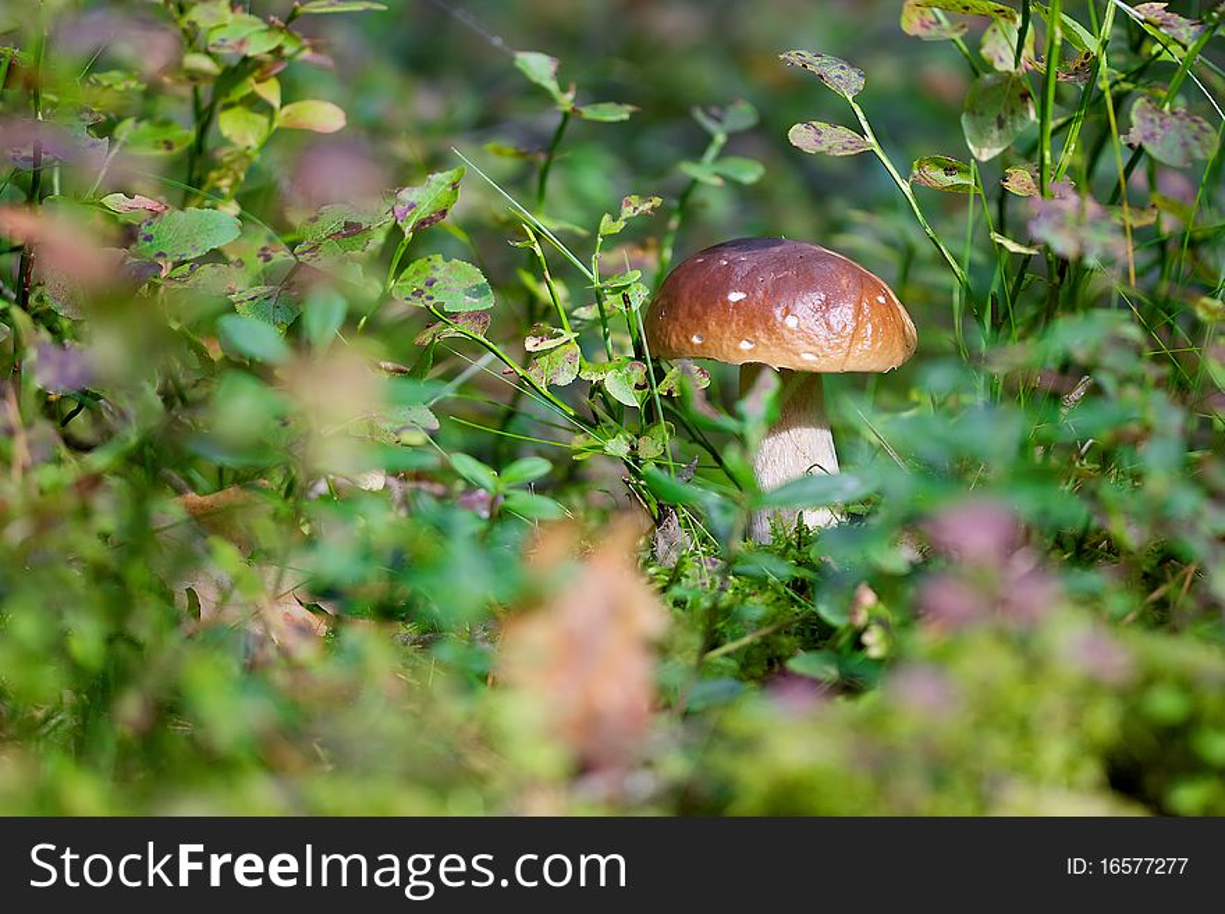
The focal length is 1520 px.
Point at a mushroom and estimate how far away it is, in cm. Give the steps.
Location: (785, 338)
Edge pixels: (732, 241), (833, 522)
Size in pixels = √((833 − 732)² + (522 − 241)²) = 299 px
Actual size ≈ 10.7 cm
Distance = focal length × actual size / size in pixels = 1520 × 10.7 / 299 = 54.4 cm
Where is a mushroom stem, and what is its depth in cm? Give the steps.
Location: (792, 447)
Edge pixels: (788, 529), (796, 372)
Size in pixels = √((796 − 788)² + (529 − 372)²) = 157 px
Actual size ≈ 6.2 cm
Distance = focal length × actual size / size in pixels = 1520 × 6.2 / 157 = 60.0 cm
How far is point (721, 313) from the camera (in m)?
0.542
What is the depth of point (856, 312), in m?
0.540
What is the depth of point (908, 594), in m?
0.411
